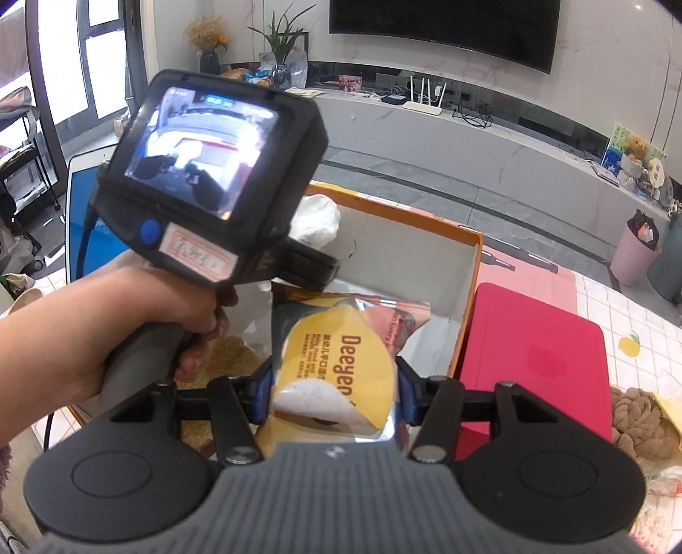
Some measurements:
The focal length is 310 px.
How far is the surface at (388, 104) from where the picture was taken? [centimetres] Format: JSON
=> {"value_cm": 140.8}
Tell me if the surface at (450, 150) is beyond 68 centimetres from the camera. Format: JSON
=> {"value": true}
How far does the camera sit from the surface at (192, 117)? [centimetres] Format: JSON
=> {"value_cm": 9.6}
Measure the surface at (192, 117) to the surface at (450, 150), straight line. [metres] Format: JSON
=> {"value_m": 1.535}
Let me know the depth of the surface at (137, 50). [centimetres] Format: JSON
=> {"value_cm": 144.2}
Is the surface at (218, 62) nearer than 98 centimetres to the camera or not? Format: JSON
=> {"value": false}
